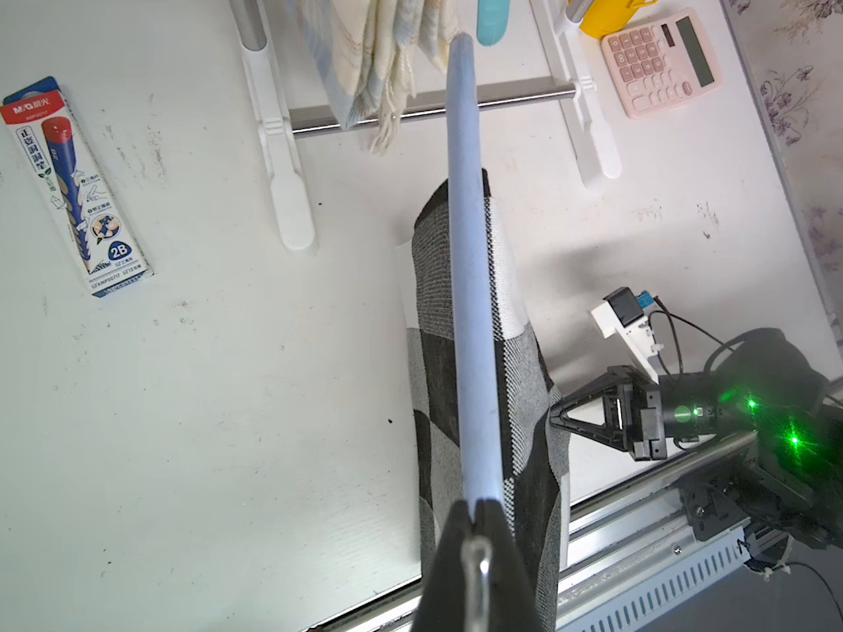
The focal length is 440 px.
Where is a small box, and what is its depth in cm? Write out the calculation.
Location: (73, 188)
Endpoints: (23, 89), (122, 286)
Span in the image = sqrt((122 - 23)^2 + (286 - 89)^2) = 220 px
Actual span: about 19.6 cm
Distance from the camera = focal length * actual span / span in the image = 440 * 19.6 / 220 = 39.2 cm
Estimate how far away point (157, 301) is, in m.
0.418
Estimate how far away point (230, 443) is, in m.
0.416
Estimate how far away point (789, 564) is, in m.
0.571
